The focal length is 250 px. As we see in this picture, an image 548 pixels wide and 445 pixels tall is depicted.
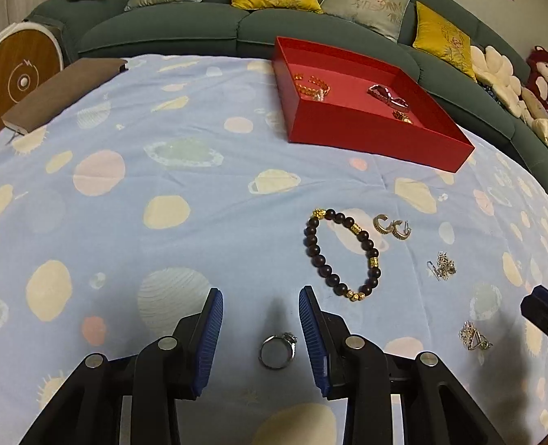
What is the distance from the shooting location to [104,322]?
11.8cm

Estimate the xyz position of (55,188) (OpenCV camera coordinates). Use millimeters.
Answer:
(-198, -34, 165)

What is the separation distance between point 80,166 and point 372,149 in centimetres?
29.3

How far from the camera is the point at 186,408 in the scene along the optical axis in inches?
4.02

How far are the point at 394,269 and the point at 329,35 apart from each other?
89.5cm

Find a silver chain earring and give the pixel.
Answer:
(442, 265)

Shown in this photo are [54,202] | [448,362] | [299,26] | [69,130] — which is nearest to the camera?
[448,362]

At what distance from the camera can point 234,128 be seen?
239mm

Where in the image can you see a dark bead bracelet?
[342, 256]

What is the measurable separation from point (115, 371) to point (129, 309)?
0.259 feet

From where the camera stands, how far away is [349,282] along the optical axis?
16.4 centimetres

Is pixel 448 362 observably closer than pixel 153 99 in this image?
Yes

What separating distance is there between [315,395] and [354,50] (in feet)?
3.21

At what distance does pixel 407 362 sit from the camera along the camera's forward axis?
0.215 feet

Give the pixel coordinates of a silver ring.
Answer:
[277, 350]

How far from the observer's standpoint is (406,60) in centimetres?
74.5

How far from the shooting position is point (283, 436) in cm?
10.1

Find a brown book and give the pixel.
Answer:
(60, 93)

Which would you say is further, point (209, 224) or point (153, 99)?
point (153, 99)

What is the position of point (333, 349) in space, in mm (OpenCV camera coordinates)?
(20, 40, 73)

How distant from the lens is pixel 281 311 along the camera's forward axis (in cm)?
14.5
